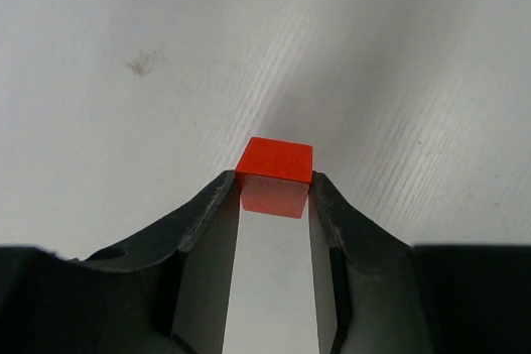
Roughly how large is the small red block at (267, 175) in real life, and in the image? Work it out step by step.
True size ~ 2.4 cm
Edge pixels: (236, 171), (309, 182)
Apparent size = sqrt((309 - 236)**2 + (182 - 171)**2) = 74 px
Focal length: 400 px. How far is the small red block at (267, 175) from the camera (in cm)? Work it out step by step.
Distance from the camera = focal length * true size / apparent size = 400 * 2.4 / 74 = 13.0 cm
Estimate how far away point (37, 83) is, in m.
0.242
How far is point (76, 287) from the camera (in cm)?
3.2
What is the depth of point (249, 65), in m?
0.232
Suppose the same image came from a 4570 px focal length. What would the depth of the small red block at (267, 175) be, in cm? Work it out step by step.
Distance from the camera = focal length * true size / apparent size = 4570 * 2.4 / 74 = 148.2 cm
